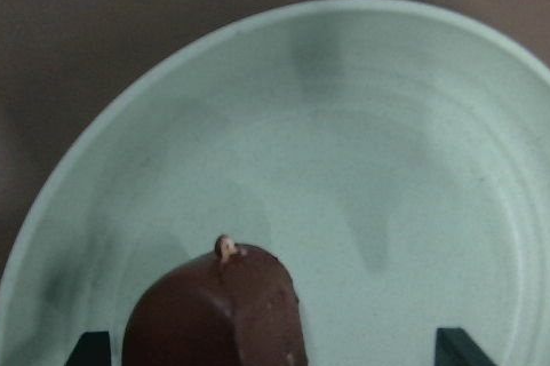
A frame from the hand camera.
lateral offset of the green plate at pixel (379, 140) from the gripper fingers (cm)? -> right 3.5 centimeters
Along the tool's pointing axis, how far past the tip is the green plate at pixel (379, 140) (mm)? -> 14 millimeters
